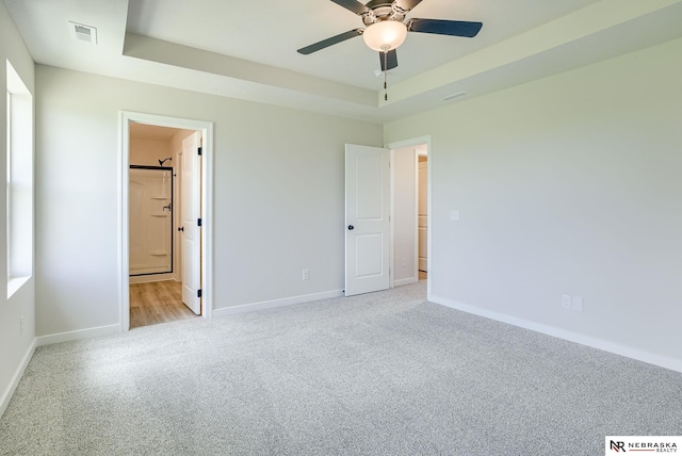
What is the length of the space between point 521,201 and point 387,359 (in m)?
2.11

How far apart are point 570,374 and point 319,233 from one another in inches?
119

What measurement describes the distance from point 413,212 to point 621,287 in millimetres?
3291

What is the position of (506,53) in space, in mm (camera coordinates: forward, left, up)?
(3068, -1403, 1475)

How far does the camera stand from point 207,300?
12.9ft

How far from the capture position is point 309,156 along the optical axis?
461cm

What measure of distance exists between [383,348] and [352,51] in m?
2.63

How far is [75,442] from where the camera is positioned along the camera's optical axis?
6.01 ft

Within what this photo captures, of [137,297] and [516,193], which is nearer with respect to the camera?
[516,193]

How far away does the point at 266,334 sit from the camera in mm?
3443

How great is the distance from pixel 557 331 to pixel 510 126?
2.06 metres

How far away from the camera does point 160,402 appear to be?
222 cm

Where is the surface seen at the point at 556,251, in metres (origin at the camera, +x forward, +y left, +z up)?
(3.38, -2.01, -0.22)

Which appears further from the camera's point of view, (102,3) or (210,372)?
(210,372)

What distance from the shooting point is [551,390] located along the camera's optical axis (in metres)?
2.36

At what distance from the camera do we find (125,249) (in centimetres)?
347

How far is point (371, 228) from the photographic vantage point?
16.8ft

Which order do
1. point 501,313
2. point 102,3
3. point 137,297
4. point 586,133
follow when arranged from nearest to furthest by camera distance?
point 102,3, point 586,133, point 501,313, point 137,297

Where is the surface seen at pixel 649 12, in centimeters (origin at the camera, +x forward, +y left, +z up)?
(229, -195, 136)

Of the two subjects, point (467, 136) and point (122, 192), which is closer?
point (122, 192)

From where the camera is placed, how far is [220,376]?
2566 mm

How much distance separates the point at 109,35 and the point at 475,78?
3.05m

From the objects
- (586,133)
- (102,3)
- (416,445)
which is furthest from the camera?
(586,133)
